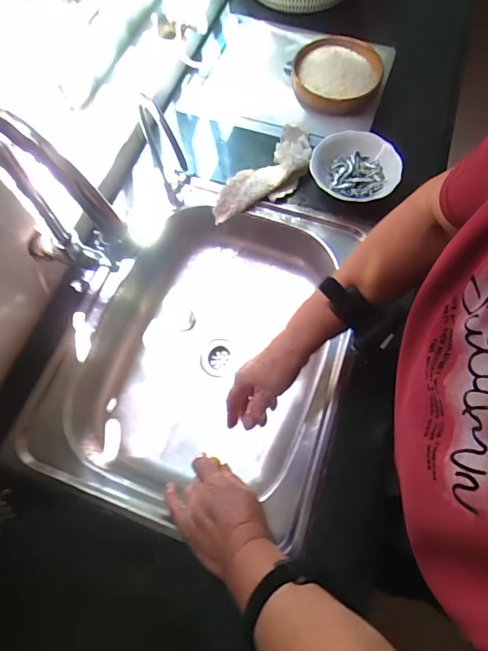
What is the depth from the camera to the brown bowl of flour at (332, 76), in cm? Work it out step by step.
Edges: (291, 76), (384, 76)
Real size parallel to the image plane ≈ 16.3 cm
Size in pixels = 384 - 291 = 93 px
Focal length ≈ 420 px
Distance = focal length × real size / size in pixels = 420 × 16.3 / 93 = 73.6 cm
